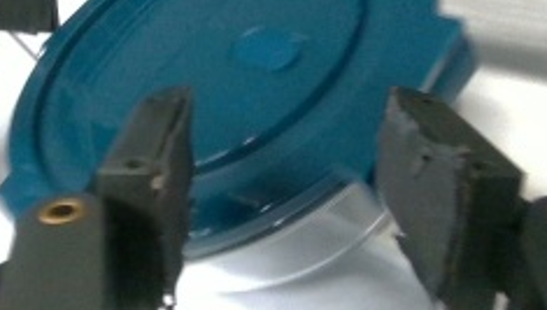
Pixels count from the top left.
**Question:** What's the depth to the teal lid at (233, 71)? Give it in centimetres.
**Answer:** 14.7 centimetres

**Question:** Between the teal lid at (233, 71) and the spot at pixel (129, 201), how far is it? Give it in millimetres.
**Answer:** 86 millimetres

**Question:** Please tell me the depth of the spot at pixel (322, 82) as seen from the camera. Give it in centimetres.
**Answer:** 11.8 centimetres

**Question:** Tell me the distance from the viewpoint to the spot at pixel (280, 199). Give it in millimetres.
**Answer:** 99 millimetres

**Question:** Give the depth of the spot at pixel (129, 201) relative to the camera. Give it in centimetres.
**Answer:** 6.7 centimetres

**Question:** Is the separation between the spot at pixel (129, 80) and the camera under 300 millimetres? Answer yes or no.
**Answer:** yes

